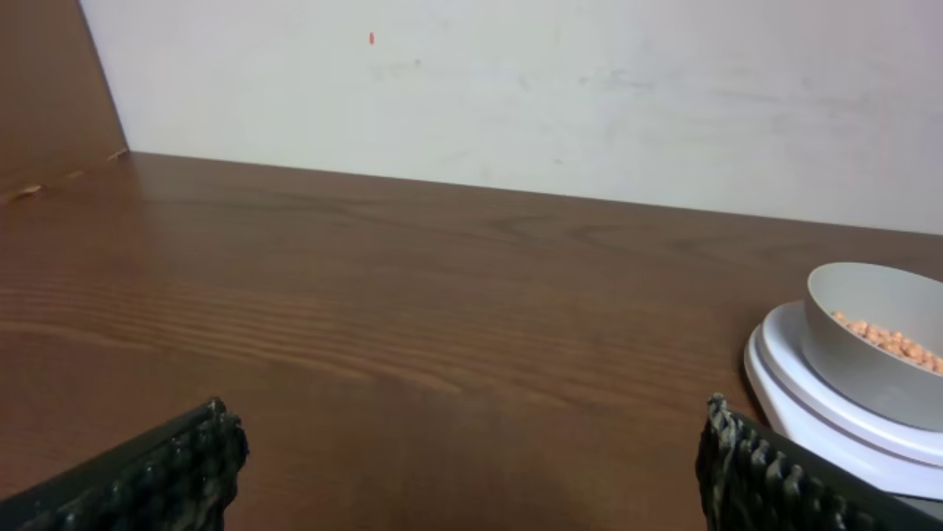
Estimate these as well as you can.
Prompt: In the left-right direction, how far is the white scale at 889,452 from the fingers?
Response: 23.1 centimeters to the right

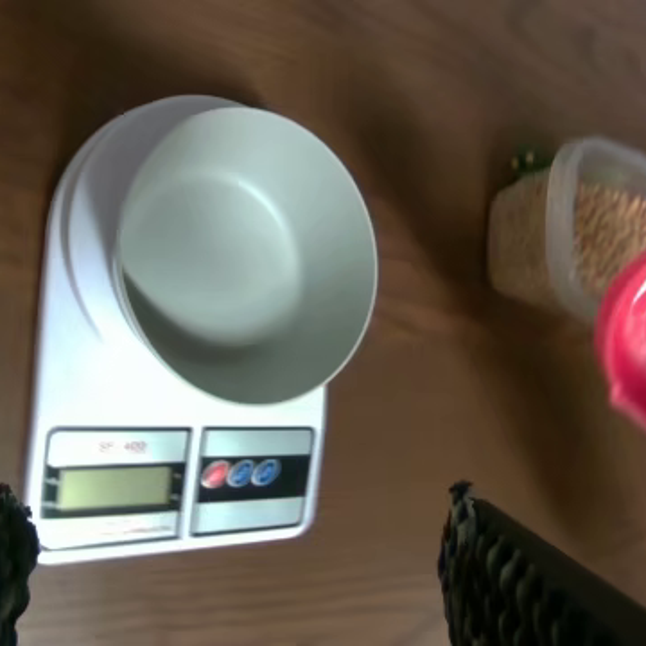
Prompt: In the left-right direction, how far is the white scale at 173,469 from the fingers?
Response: 3.3 centimeters to the left

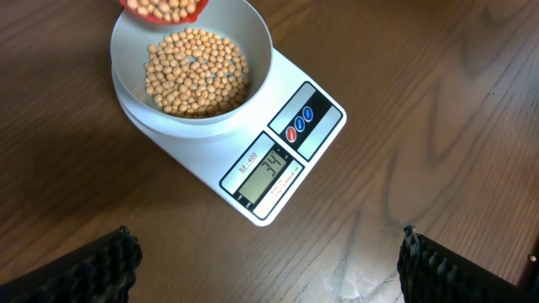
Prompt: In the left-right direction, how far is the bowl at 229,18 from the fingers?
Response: 3.8 centimeters to the left

